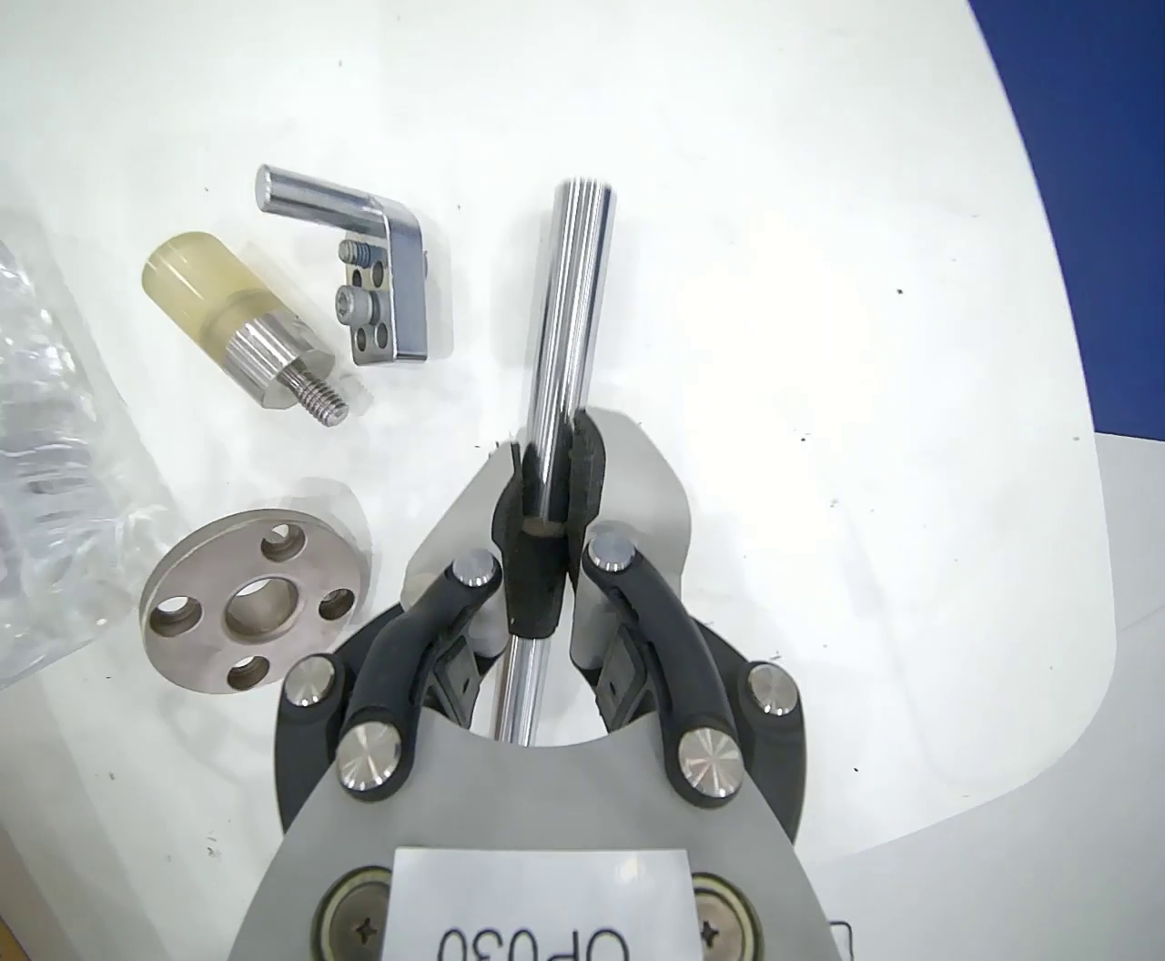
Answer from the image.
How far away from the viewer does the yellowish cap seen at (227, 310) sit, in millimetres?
114
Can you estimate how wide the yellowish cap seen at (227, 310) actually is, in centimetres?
2.5
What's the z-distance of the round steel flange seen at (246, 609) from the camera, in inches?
4.9
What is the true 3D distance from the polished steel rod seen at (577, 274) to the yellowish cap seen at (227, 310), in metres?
0.092
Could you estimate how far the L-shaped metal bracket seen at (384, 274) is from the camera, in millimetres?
111
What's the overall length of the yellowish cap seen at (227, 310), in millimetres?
64
